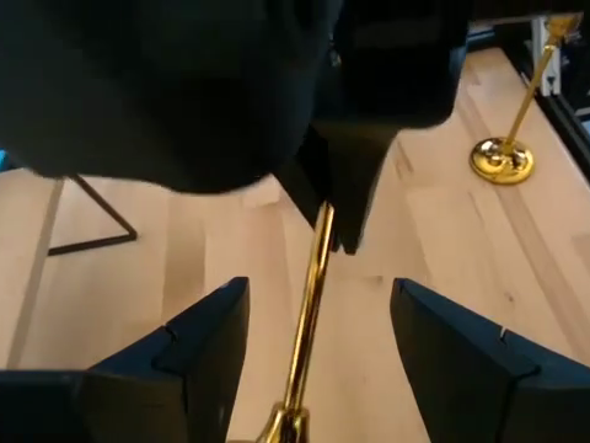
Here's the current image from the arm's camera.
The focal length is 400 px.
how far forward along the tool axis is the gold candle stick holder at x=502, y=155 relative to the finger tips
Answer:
Around 34.5 centimetres
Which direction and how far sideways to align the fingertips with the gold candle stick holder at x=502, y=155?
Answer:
Right: 23.3 centimetres
